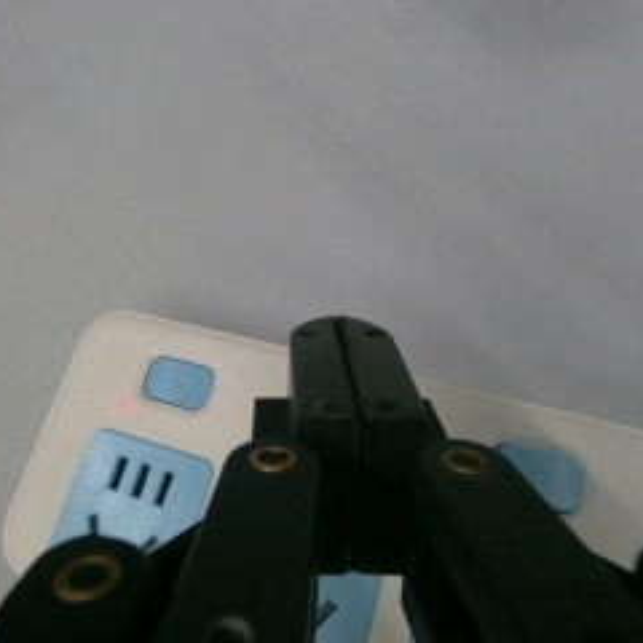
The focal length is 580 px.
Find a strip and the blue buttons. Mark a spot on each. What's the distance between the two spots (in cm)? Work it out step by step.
Strip: at (97, 403), depth ≈ 14.9 cm
Blue buttons: at (180, 379), depth ≈ 14.6 cm
Difference across the image ≈ 2.3 cm
Depth difference = 14.9 - 14.6 = 0.3 cm
Distance = √(difference across the image² + depth difference²) = √(2.3² + 0.3²) = 2.3 cm
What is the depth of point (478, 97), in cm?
18.9
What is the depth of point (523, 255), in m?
0.17
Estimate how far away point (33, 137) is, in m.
0.23
